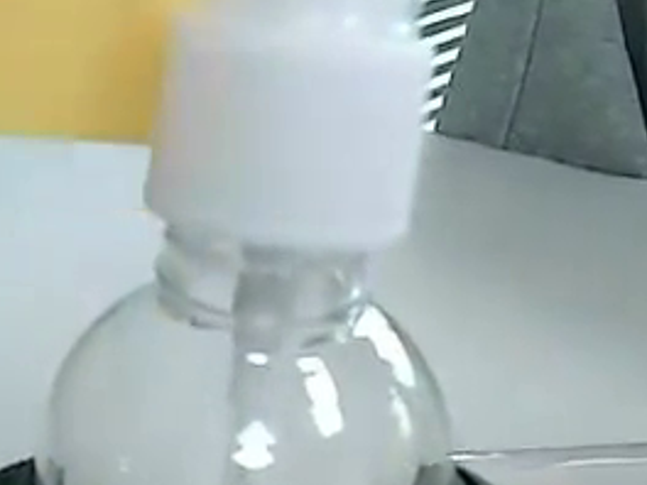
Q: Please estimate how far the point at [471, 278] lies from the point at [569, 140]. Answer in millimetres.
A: 127 millimetres
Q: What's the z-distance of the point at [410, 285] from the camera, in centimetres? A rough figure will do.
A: The camera is 46 centimetres from the point at [410, 285].
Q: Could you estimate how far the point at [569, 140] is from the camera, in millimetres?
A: That's 553 millimetres.
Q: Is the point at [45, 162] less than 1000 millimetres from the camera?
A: yes
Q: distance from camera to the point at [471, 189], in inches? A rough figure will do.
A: About 21 inches from the camera.
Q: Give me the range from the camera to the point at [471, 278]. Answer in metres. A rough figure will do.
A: Close to 0.46 metres.
